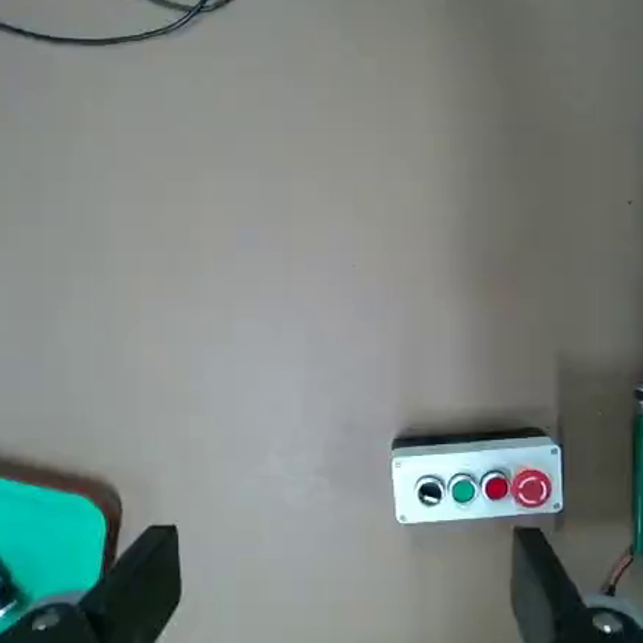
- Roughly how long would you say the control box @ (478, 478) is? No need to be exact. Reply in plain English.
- It's 172 millimetres long.
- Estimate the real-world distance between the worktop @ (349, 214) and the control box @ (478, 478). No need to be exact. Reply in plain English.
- approx 307 millimetres
